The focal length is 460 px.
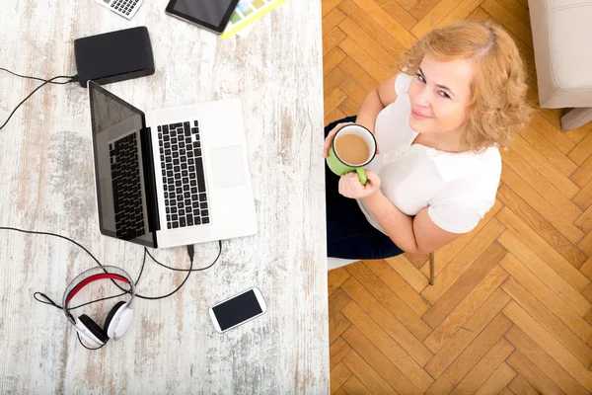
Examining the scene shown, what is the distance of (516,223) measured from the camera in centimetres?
202

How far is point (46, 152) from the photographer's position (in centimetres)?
124

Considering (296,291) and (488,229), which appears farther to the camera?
(488,229)

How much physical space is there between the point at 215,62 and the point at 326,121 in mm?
946

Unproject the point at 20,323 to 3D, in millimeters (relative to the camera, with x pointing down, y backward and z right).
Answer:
(317, -1155, -694)

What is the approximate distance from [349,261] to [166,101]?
74cm

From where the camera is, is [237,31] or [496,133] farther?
[237,31]

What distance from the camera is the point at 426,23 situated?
2.20 m

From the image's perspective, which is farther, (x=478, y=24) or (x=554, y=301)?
(x=554, y=301)

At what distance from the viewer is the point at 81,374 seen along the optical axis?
113 cm

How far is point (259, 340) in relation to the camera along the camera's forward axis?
114cm

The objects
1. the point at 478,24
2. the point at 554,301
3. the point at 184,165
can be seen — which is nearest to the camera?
the point at 478,24

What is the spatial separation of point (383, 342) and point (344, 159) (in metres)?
1.12

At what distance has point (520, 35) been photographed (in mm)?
2197

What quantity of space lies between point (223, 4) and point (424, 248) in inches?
34.4

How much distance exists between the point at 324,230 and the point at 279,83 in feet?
1.39

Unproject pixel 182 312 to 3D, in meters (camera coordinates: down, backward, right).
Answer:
(0.29, -1.16, -0.29)

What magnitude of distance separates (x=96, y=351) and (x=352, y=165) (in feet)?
2.54

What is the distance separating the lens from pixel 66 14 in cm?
129

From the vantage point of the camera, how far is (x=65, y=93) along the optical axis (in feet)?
4.13

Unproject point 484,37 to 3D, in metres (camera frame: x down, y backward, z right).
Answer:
(-0.35, -1.00, 0.41)

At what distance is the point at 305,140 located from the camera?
1.24 meters

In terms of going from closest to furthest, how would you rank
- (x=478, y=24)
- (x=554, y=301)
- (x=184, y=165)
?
(x=478, y=24) → (x=184, y=165) → (x=554, y=301)
